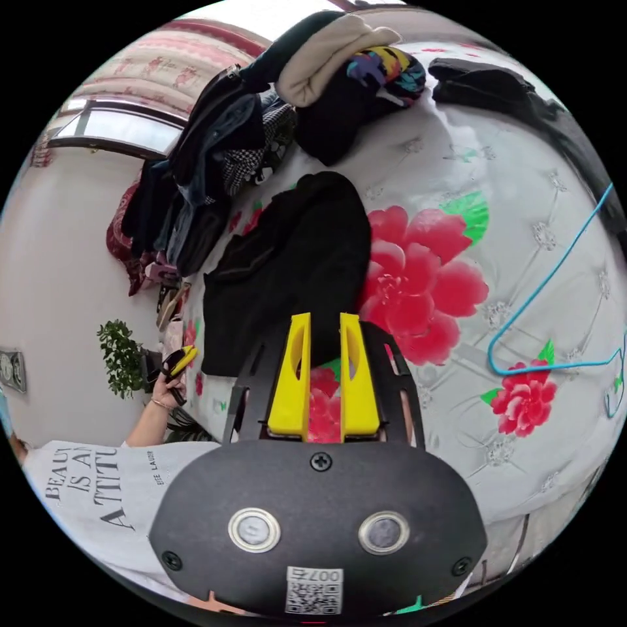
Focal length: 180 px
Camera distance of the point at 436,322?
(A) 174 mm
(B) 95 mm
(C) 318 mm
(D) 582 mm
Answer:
A
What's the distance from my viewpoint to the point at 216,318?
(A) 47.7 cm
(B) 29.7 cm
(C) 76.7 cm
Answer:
A
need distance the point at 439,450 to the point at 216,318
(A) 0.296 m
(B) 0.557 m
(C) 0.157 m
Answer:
B
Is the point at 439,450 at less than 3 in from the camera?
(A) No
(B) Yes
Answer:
A
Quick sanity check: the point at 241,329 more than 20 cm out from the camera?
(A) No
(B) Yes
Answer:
B
